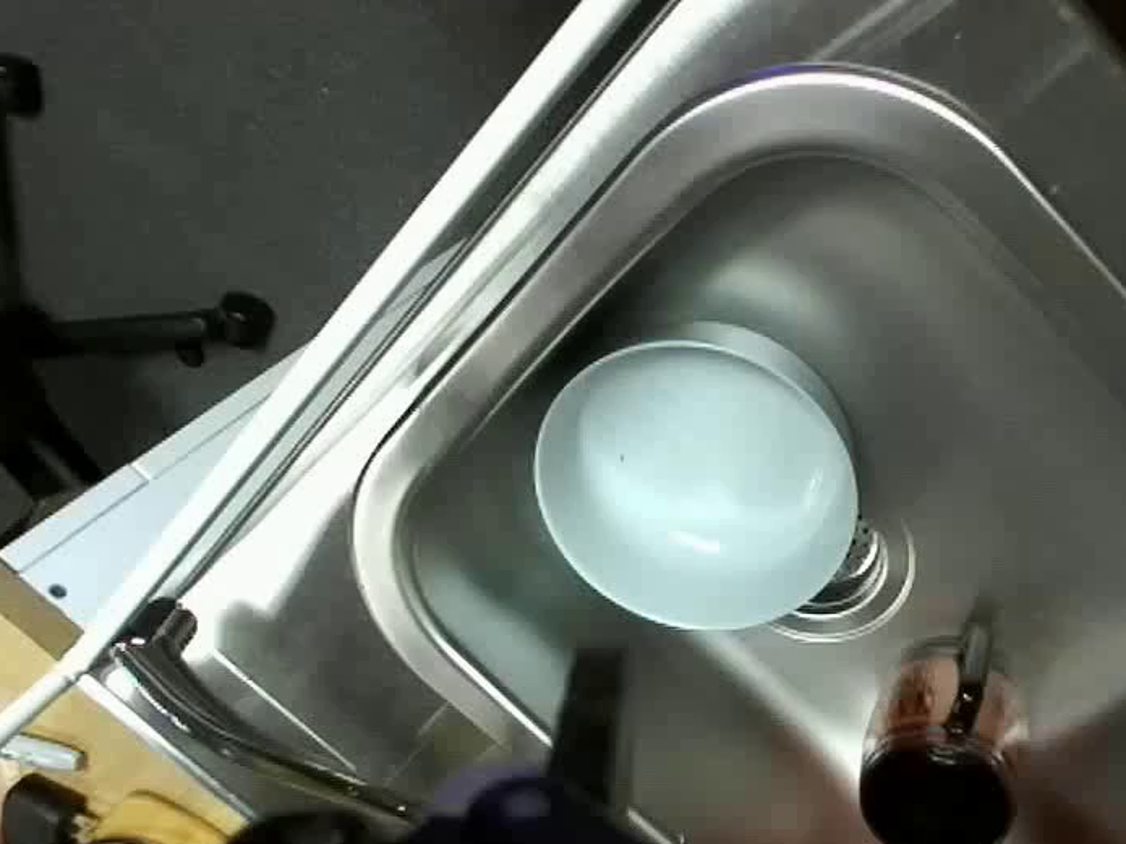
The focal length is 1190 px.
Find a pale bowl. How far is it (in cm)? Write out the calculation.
Position in the image: (695, 486)
Edge pixels: (657, 341), (737, 628)
Span in the image = sqrt((737 - 657)^2 + (628 - 341)^2) = 298 px
Real span: about 17.1 cm
Depth = focal length * real span / span in the image = 1190 * 17.1 / 298 = 68.3 cm
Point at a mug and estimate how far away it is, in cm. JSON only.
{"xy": [945, 762], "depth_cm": 65.4}
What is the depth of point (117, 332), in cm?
140.5
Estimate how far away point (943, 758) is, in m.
0.65
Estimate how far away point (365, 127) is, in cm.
130.2
